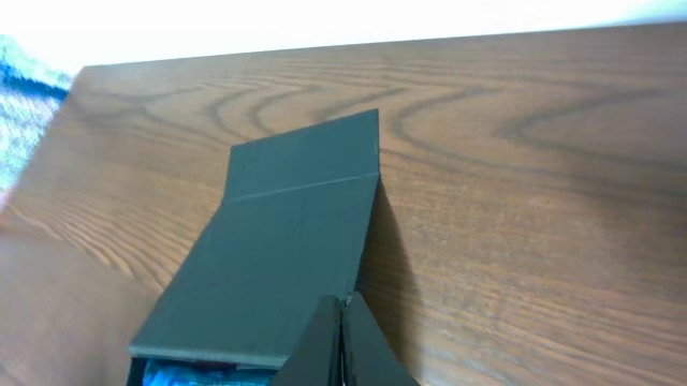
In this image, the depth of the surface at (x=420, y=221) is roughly 30.3 centimeters.
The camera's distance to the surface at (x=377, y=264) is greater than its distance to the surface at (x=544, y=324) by 6.9 centimeters.
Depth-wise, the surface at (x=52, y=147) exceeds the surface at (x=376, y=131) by 34.0 centimeters.
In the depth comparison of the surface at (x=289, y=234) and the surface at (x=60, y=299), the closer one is the surface at (x=289, y=234).
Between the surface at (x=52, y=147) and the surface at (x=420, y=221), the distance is 77.2 centimeters.
